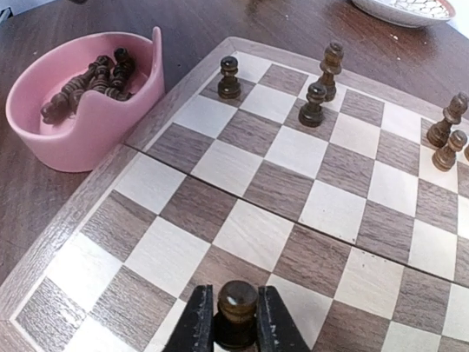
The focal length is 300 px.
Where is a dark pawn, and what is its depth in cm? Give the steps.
Location: (228, 86)
Opposite edges: (229, 56), (229, 98)
Apparent size = 98 − 56 = 42 px
Actual size ≈ 2.8 cm
Distance = focal length × actual size ÷ apparent size = 300 × 2.8 ÷ 42 = 20.0 cm
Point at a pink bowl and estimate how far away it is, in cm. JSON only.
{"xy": [74, 145], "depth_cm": 16.3}
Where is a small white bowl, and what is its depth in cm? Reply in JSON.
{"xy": [419, 6], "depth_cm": 37.6}
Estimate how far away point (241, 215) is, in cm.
14.0
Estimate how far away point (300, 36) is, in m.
0.303
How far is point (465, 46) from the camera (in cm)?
32.4
